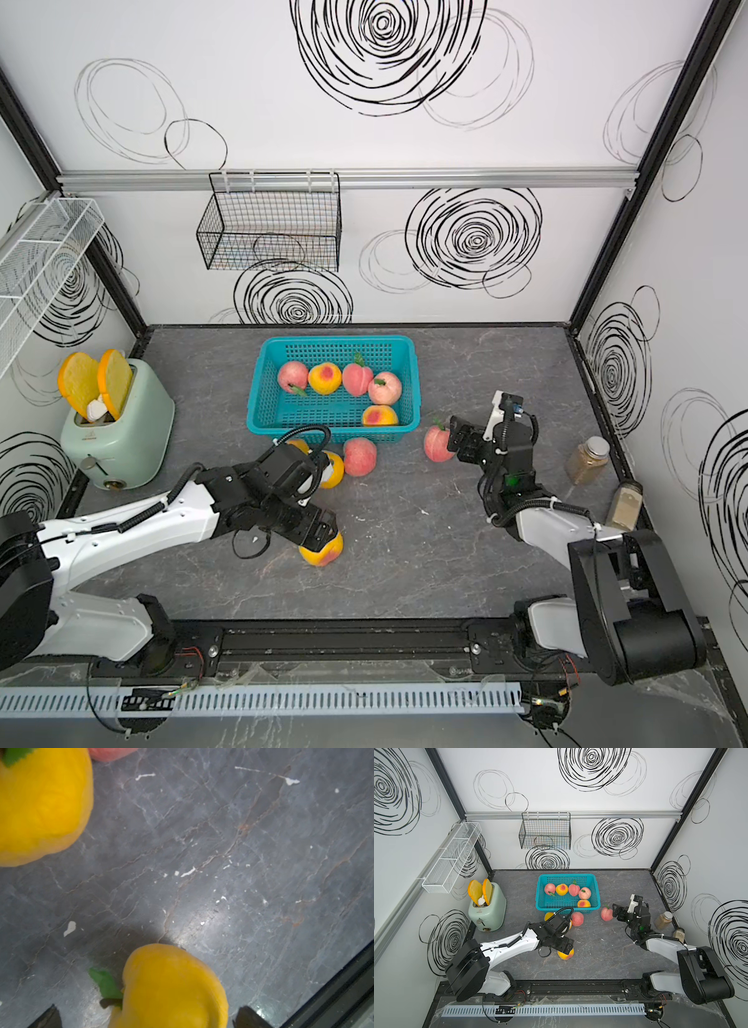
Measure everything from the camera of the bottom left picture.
Q: The yellow peach located at (167,1018) — depth (meters)?
A: 0.088 m.
Q: What is the distance between the camera and pixel (282,795) (meters)?
A: 0.203 m.
Q: What distance is there between the yellow peach located at (167,1018) and pixel (366,964) (meters)?
A: 0.262 m.
Q: How far from the camera would you say pixel (366,964) is (meters)?
A: 0.256 m.
Q: From the camera, how far is pixel (311,781) (meters)?
A: 0.216 m.
Q: How far back from the lens is pixel (160,750) (meters)?
A: 0.153 m.
Q: Is pixel (237,755) less than 0.4 m out from the lens? (Y/N)
A: Y.
